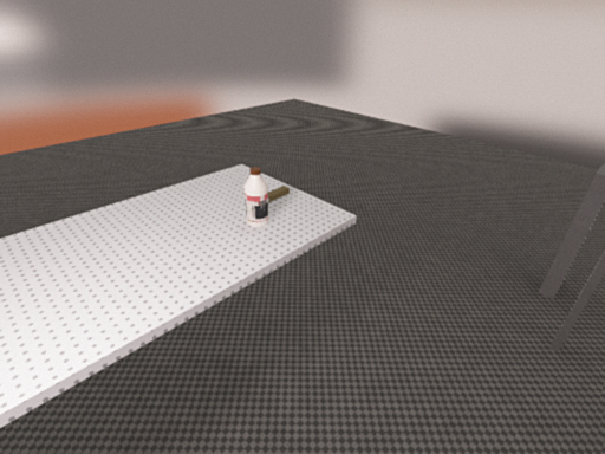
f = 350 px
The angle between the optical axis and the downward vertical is 59 degrees.
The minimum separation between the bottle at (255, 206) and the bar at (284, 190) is 3 inches.
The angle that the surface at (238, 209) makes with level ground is 0 degrees.
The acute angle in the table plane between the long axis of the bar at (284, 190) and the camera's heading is 42 degrees.
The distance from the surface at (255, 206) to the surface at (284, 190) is 9 inches.
